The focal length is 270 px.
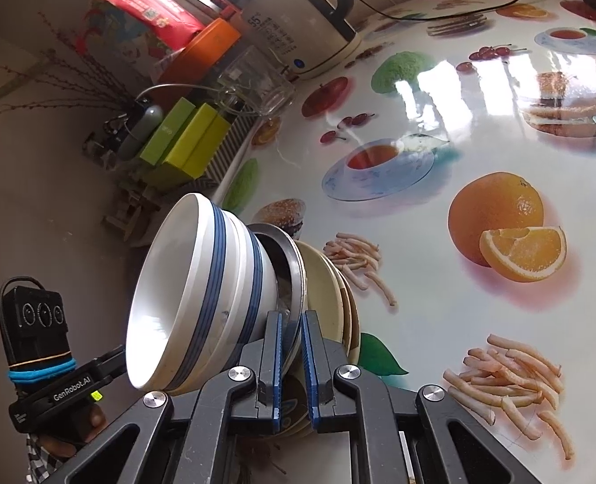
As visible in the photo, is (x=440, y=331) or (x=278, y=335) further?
(x=440, y=331)

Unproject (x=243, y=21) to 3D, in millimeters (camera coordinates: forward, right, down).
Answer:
(342, -85, -373)

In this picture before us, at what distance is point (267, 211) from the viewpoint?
0.993 ft

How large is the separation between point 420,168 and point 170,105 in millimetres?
557

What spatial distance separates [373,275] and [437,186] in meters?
0.077

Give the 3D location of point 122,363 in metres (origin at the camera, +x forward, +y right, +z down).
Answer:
(0.147, -0.121, 0.085)

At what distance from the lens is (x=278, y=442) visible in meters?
0.157

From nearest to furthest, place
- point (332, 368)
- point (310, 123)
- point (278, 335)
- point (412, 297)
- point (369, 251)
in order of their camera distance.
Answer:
point (332, 368)
point (278, 335)
point (412, 297)
point (369, 251)
point (310, 123)

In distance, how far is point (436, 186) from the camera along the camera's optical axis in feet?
0.558

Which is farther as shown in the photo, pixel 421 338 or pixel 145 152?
pixel 145 152

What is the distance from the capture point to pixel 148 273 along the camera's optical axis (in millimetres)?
171

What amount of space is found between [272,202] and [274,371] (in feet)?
0.794

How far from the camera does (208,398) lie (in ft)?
0.210

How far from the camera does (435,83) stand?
0.687 feet

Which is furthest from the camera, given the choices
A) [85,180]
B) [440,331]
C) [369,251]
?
[85,180]

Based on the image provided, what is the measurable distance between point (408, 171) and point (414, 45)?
220 millimetres

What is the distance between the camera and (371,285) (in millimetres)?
173

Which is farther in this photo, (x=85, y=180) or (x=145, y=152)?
(x=85, y=180)

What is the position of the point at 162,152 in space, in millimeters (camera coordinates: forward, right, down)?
(455, -258, -173)

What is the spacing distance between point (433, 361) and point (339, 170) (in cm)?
18.6

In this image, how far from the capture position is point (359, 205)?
21.3 centimetres

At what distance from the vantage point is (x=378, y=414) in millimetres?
57

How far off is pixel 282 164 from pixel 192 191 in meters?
0.278
